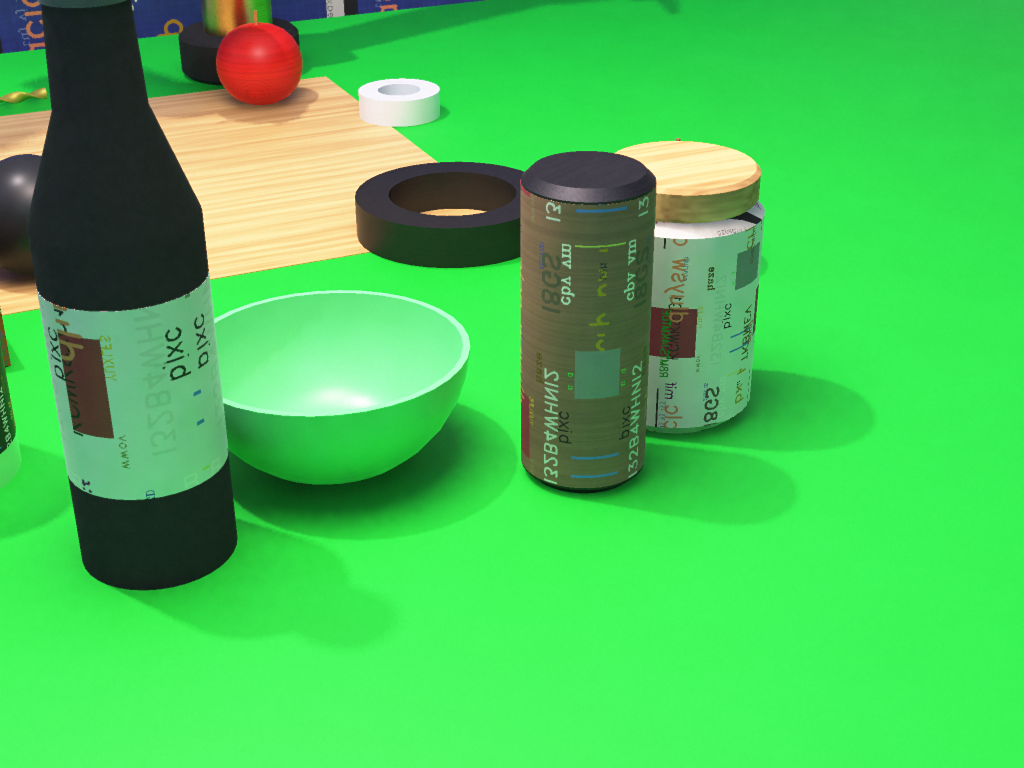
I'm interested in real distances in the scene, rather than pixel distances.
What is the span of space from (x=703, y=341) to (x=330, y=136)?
491 millimetres

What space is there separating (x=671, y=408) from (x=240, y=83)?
566 mm

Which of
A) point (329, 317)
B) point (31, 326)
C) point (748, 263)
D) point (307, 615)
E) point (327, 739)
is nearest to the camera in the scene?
point (327, 739)

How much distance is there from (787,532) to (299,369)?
234 millimetres

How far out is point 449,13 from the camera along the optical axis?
1378 mm

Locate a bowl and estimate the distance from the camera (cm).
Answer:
(334, 374), 66.9 cm

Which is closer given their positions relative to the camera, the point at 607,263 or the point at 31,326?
the point at 607,263

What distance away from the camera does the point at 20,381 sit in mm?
700

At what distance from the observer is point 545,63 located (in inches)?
47.87

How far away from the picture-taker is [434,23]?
1.343 m

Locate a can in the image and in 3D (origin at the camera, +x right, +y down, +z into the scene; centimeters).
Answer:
(585, 318), at (2.9, -2.6, 56.5)

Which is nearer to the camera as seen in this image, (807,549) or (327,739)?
(327,739)

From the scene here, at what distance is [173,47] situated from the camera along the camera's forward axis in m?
1.267

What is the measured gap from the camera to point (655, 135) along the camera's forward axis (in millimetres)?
1040

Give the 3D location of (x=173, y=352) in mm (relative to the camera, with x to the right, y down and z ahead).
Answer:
(-119, -11, 509)

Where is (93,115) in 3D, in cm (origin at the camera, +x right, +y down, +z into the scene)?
(-13.7, -8.8, 47.6)

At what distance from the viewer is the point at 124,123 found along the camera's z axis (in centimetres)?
48.1

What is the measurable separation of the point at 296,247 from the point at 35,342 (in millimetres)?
172

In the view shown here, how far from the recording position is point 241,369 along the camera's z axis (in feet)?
2.132
